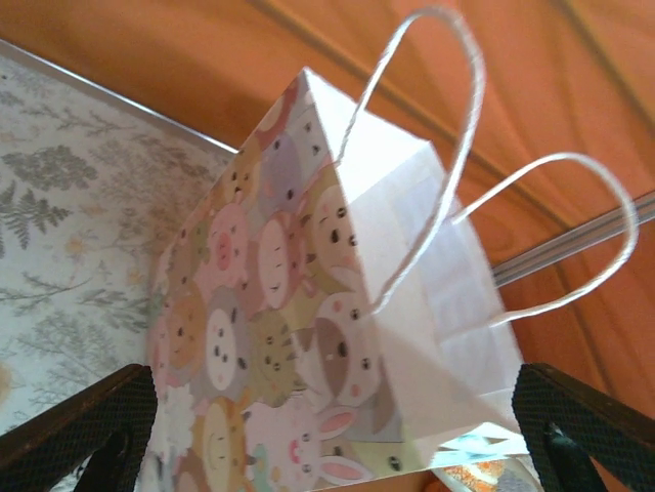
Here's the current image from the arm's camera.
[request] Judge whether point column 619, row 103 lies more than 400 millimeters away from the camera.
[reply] yep
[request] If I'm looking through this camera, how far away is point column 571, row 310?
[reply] 798 millimeters.
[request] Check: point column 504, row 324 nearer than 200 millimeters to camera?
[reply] nope
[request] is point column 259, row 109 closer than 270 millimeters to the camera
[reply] nope
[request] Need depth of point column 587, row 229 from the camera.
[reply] The camera is 799 millimeters from point column 587, row 229.
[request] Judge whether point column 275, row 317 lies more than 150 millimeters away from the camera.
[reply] yep
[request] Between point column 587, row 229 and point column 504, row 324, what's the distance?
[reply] 692 millimeters or so.
